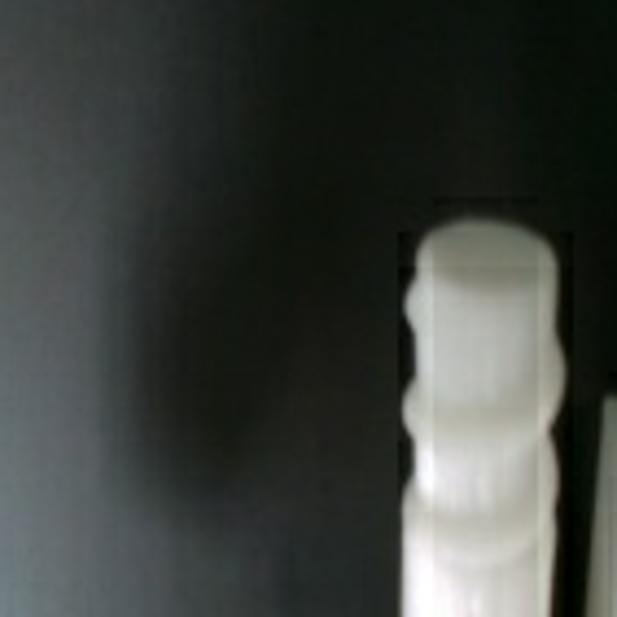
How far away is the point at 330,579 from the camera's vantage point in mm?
91

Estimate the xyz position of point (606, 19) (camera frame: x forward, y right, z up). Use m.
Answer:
(0.073, 0.031, 0.017)

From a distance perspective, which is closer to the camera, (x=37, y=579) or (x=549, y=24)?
(x=549, y=24)

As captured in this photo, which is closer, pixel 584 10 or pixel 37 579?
pixel 584 10

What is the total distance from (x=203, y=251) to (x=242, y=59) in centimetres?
1.4

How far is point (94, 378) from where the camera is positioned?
8.8cm

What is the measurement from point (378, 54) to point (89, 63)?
0.033 meters

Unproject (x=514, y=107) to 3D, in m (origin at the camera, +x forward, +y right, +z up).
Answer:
(0.076, 0.022, 0.012)

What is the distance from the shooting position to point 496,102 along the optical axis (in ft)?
0.249

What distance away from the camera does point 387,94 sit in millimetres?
77

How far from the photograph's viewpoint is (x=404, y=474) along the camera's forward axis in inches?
3.41

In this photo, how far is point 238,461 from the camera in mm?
89

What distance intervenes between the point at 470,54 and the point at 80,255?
0.156ft

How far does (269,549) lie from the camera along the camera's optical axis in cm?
9.1

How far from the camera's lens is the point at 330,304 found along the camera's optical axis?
0.083 meters

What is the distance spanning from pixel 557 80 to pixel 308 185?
0.028m

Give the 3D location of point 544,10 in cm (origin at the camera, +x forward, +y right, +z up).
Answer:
(7.4, 2.5, 1.7)

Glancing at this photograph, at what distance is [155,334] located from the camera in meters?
0.086

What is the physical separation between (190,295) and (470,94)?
35 mm

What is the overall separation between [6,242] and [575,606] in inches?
2.81
